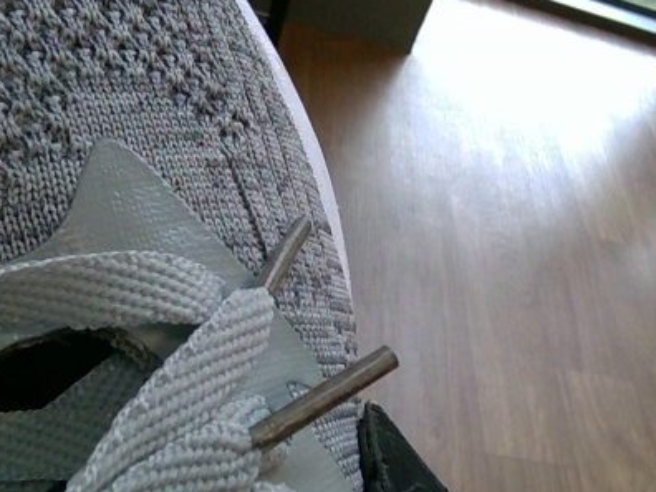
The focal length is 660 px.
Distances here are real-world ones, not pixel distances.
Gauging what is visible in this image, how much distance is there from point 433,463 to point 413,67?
714 mm

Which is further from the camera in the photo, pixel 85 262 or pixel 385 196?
pixel 385 196

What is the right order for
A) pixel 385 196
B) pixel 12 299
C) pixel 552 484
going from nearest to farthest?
pixel 12 299 < pixel 552 484 < pixel 385 196

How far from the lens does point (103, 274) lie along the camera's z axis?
0.230 feet

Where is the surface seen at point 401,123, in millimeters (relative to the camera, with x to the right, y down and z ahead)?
(108, -182, 997)

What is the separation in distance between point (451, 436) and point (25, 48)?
2.076ft

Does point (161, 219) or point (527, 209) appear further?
point (527, 209)

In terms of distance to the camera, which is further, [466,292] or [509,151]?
[509,151]

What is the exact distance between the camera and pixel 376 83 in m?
1.048

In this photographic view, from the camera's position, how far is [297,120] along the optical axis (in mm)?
106

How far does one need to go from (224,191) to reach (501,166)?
964 millimetres

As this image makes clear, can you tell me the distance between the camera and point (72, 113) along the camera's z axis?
88mm

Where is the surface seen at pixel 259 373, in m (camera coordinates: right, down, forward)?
(-0.008, 0.015, 0.076)

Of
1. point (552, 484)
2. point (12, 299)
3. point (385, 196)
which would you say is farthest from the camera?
point (385, 196)

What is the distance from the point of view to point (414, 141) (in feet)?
3.197

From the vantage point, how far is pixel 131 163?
8.7 centimetres

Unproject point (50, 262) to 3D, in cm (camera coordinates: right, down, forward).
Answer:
(-3.0, 0.2, 6.9)

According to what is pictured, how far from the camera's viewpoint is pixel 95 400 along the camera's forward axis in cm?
7.2

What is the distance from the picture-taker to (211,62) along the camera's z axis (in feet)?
0.323

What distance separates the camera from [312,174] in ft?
0.330

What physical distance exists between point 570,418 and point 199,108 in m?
0.722

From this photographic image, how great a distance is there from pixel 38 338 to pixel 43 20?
0.153 ft
